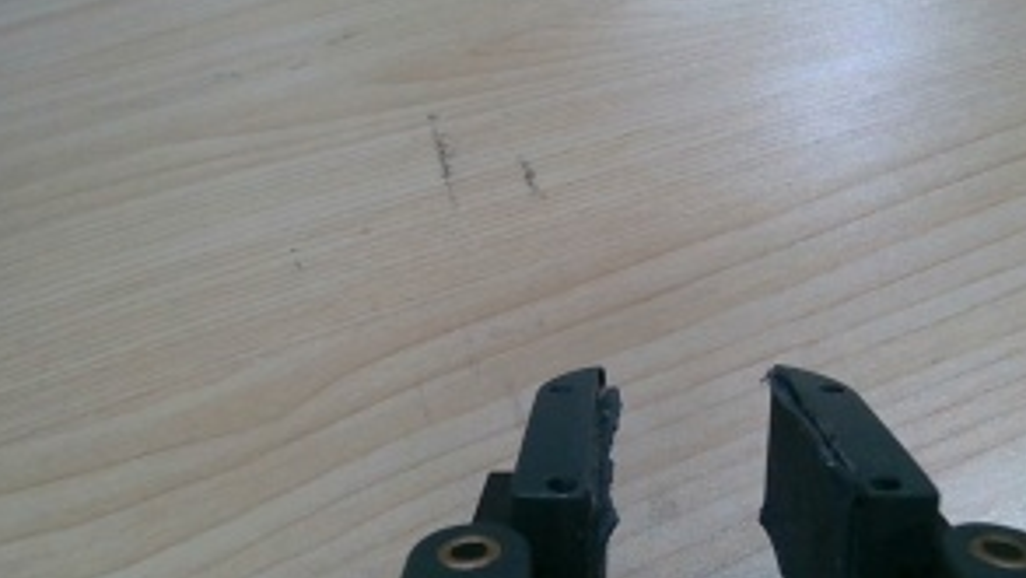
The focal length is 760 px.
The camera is 136 mm above the table.
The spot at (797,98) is 0 mm above the table.
